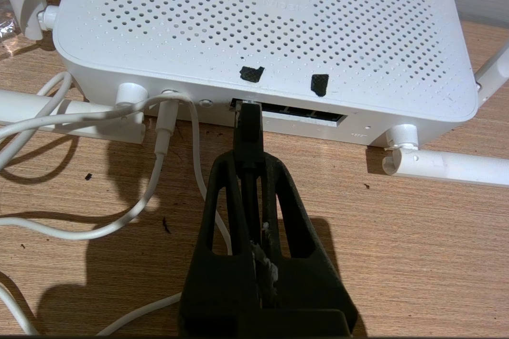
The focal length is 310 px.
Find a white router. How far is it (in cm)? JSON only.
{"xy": [351, 67], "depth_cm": 13.9}
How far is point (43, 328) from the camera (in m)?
0.12
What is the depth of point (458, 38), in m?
0.15
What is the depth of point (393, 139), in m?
0.15
